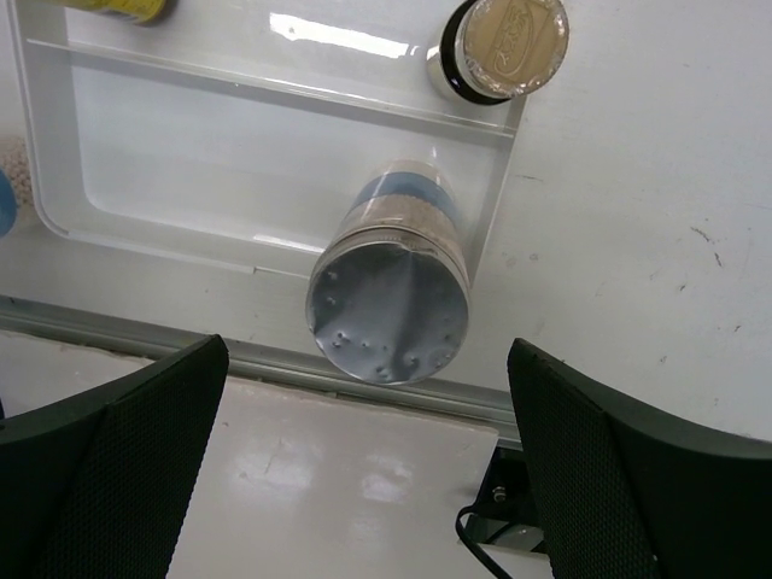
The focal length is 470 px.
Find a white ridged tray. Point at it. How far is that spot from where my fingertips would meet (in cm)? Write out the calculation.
Where the fingertips would meet: pixel (366, 349), depth ~ 14.9 cm
White ridged tray: pixel (218, 135), depth ~ 28.9 cm
Ahead = object depth - fingertip depth = 28.9 - 14.9 = 14.0 cm
Right of the fingertips ~ -9.6 cm
Down from the fingertips ~ -11.5 cm
Distance = sqrt(ahead**2 + right**2 + down**2) = sqrt(14.0**2 + (-9.6)**2 + (-11.5)**2) = 20.5 cm
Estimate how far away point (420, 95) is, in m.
0.270
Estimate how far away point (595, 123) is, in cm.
27.2
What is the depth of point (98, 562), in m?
0.085
